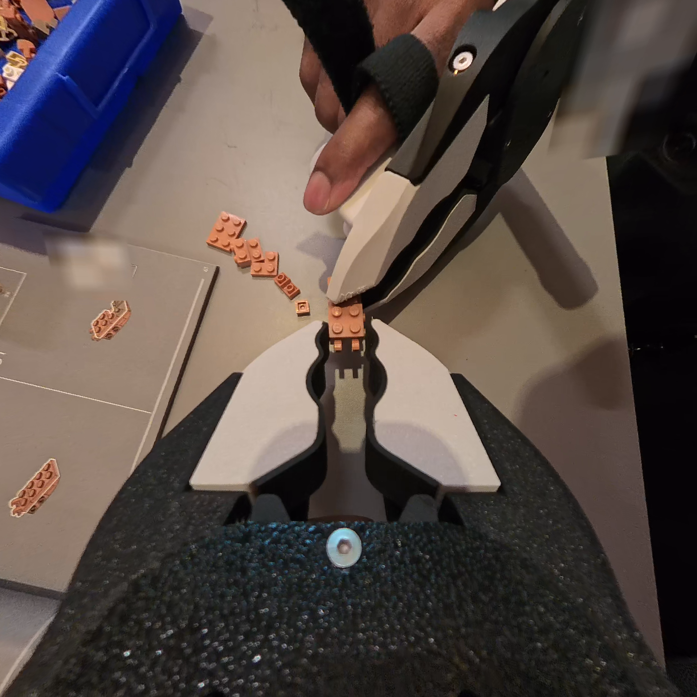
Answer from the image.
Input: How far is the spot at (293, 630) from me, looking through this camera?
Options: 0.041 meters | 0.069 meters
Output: 0.041 meters
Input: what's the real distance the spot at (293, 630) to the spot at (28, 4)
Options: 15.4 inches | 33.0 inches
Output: 15.4 inches
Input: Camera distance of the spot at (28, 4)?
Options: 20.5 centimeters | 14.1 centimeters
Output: 20.5 centimeters
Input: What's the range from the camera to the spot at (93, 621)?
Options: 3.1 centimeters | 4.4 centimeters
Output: 4.4 centimeters
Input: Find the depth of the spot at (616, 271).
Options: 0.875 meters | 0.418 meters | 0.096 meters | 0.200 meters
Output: 0.200 meters
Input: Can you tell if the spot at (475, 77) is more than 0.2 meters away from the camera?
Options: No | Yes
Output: No
